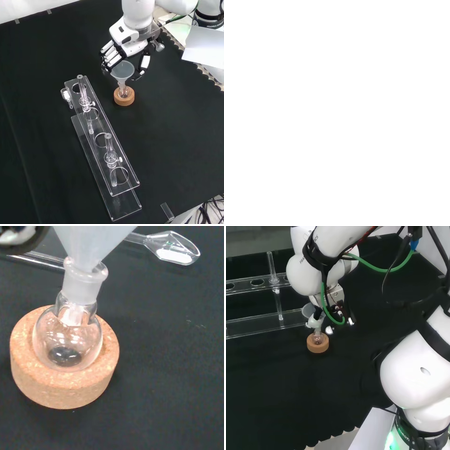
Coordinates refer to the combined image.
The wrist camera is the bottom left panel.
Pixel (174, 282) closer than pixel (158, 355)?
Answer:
Nope
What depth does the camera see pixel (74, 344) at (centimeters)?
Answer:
The range from the camera to pixel (74, 344) is 18.6cm.
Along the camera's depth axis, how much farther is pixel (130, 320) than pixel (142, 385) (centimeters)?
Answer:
Behind pixel (142, 385), at a greater camera distance, sits pixel (130, 320), by 4.8cm.
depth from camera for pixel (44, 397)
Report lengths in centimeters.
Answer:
In camera coordinates, pixel (44, 397) has a depth of 19.0cm.
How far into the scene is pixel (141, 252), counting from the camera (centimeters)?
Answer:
Pixel (141, 252) has a depth from the camera of 36.6cm.
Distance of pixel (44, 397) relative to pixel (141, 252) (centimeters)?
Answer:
The direct distance between pixel (141, 252) and pixel (44, 397) works out to 24.5cm.
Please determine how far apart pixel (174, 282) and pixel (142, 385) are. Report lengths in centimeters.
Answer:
A straight line from pixel (174, 282) to pixel (142, 385) would be 15.7cm long.
